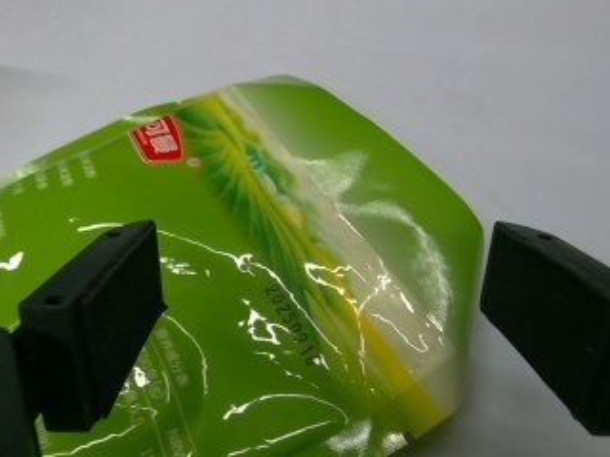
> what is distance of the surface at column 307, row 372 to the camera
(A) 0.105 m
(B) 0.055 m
A
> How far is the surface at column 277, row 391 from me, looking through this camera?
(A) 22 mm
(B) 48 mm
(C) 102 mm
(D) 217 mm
C
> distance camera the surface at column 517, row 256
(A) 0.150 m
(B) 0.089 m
B
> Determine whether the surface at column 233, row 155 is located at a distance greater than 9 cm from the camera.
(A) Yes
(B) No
A
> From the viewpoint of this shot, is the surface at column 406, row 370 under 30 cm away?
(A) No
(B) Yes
B
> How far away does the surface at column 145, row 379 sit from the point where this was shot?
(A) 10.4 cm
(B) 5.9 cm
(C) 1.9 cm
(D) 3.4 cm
A
